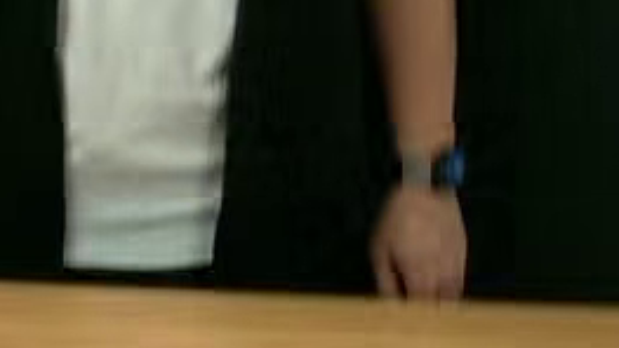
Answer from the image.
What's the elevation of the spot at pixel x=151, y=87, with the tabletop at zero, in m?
0.15
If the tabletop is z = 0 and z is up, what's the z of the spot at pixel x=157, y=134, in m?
0.11
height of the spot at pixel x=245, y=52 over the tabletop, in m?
0.17
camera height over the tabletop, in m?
0.32
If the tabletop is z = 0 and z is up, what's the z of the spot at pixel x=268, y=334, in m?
0.00
